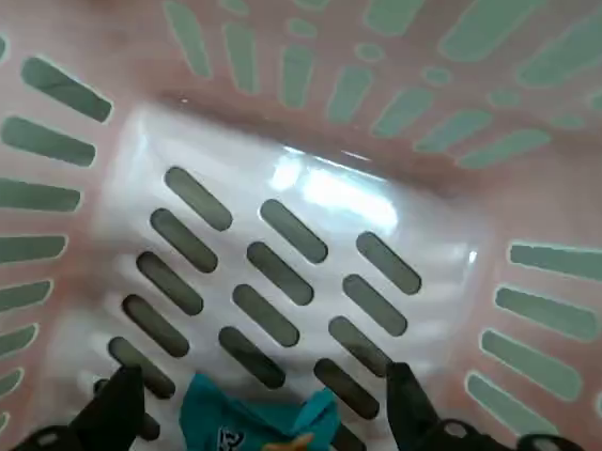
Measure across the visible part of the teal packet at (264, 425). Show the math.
Actual size ≈ 5.6 cm
Edge pixels: (181, 425), (339, 425)
Size in pixels = 339 − 181 = 158 px
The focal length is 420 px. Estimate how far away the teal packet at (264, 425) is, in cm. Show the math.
Depth = focal length × actual size ÷ size in pixels = 420 × 5.6 ÷ 158 = 14.9 cm
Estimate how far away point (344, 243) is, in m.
0.171
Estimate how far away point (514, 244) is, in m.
0.151
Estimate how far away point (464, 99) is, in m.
0.104
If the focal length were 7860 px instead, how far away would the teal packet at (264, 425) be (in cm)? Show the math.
Depth = focal length × actual size ÷ size in pixels = 7860 × 5.6 ÷ 158 = 278.6 cm
